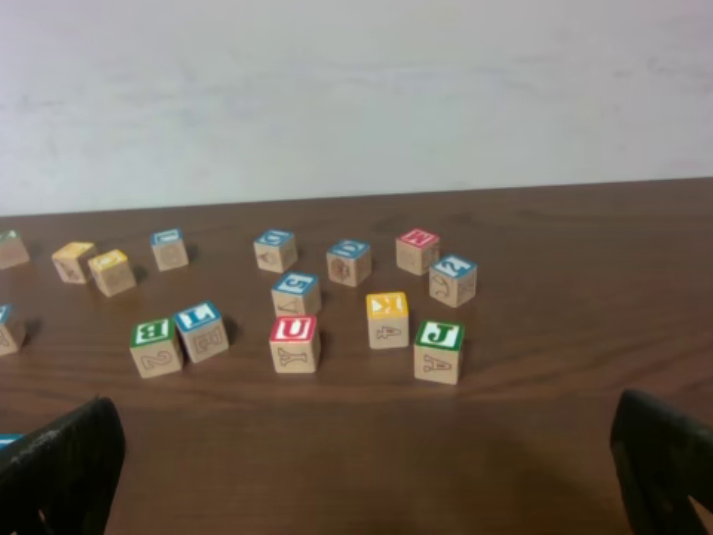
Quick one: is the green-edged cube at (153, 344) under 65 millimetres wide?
yes
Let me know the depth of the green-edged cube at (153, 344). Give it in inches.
It's roughly 13.6 inches from the lens.
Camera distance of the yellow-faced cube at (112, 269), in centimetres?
I'd estimate 44.7 centimetres.
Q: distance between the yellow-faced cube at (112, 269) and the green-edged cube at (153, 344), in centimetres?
Around 14.2 centimetres, point to point.
